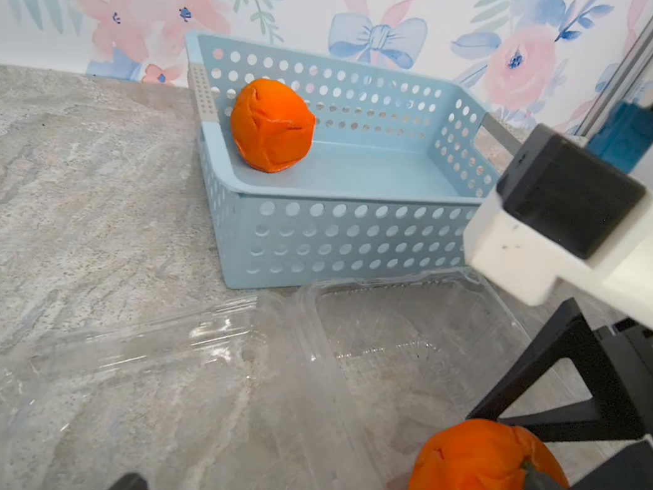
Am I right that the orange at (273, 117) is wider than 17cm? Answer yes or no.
no
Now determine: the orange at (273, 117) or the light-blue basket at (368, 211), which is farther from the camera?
The orange is the farther one.
